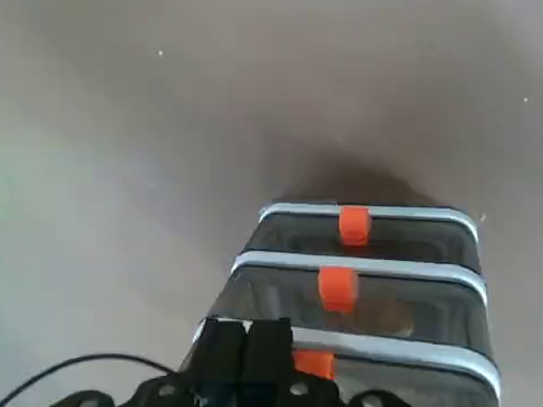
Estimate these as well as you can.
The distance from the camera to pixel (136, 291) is 36.9 cm.
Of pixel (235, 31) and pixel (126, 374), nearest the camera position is pixel (235, 31).
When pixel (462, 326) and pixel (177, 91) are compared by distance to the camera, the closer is pixel (462, 326).
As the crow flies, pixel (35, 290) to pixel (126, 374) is 12.8 cm.
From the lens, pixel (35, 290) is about 41.7 cm away.
